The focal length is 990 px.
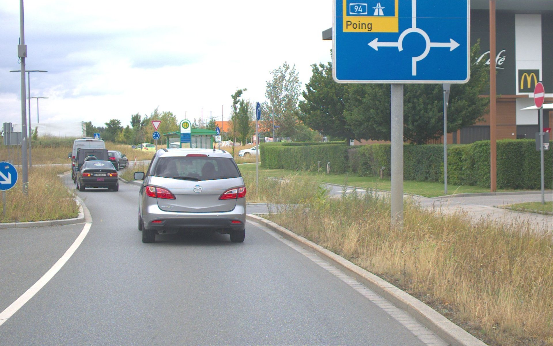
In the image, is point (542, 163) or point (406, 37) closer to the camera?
point (406, 37)

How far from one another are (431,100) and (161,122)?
1461 inches

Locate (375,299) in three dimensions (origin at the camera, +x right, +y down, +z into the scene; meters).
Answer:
(1.07, 1.38, 10.55)

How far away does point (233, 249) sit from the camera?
16202 millimetres

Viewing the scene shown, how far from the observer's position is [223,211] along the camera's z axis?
620 inches

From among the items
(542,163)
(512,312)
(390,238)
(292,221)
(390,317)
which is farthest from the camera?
(542,163)

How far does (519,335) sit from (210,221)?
8576mm

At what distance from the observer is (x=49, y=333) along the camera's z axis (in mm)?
8564

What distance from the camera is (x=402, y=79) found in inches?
694

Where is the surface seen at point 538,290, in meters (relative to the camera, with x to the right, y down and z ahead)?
(2.47, 1.12, 9.23)

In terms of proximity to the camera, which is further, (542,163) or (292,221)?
(542,163)

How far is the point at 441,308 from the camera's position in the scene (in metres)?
9.14

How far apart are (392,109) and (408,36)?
20.2m

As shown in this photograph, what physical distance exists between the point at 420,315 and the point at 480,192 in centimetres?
2166

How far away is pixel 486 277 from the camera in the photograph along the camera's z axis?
9.65 m

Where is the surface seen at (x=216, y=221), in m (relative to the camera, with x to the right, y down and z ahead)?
(-0.91, 0.82, 15.61)

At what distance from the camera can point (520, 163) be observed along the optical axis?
30343 mm

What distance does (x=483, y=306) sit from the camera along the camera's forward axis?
8627mm

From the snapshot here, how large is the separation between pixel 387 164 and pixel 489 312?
3489 centimetres

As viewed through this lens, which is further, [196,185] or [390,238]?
[196,185]

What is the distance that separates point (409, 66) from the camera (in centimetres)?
1765

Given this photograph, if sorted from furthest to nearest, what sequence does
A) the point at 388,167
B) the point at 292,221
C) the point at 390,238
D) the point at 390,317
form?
the point at 388,167 > the point at 292,221 > the point at 390,238 > the point at 390,317

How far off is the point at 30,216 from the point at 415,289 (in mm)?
11835
